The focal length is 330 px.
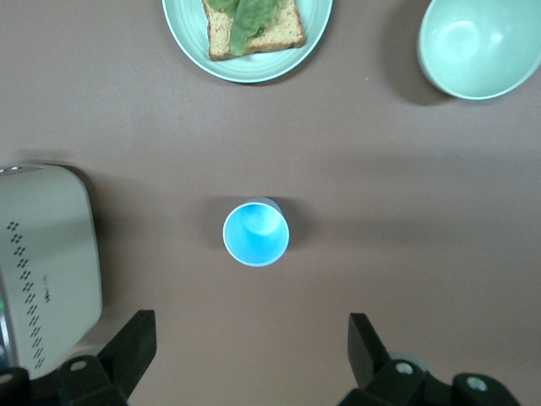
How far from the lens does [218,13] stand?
0.38 metres

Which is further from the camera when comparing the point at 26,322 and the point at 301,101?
the point at 301,101

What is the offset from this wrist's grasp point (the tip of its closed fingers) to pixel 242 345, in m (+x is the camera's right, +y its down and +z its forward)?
(-0.038, 0.156, 0.348)

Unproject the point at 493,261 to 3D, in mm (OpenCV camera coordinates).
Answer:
(313, 78, 461)

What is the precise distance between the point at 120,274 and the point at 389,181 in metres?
0.41

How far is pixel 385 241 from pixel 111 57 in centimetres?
44.2

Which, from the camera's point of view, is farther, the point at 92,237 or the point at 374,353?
the point at 92,237

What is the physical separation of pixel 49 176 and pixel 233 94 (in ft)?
0.82

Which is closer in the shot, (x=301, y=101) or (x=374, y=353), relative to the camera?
(x=374, y=353)

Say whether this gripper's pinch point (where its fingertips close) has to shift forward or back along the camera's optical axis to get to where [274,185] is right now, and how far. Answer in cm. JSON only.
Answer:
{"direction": "forward", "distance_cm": 28.7}

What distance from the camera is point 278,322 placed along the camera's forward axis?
1.641 ft

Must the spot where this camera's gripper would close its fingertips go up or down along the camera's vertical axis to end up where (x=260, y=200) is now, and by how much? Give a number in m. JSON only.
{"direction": "up", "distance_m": 0.070}

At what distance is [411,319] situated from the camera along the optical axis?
1.602 ft

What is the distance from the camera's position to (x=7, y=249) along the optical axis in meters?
0.31

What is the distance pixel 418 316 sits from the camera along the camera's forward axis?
48.7cm

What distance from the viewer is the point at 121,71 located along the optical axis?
1.392ft

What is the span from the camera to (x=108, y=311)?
508 millimetres

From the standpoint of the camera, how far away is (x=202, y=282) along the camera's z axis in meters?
0.49

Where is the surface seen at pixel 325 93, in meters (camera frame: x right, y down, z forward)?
(0.067, -0.145, 0.420)

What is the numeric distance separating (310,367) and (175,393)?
23.0cm

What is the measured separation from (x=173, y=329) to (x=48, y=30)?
0.45 meters

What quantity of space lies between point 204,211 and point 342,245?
20.3 cm

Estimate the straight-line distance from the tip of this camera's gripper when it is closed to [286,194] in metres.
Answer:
0.30

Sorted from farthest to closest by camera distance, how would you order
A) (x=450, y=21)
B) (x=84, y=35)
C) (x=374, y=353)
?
(x=84, y=35) > (x=450, y=21) > (x=374, y=353)

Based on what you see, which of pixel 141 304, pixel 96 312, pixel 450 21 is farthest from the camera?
pixel 141 304

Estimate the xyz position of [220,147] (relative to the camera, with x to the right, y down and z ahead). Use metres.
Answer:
(-0.071, -0.080, 0.442)

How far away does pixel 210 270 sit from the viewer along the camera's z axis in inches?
19.10
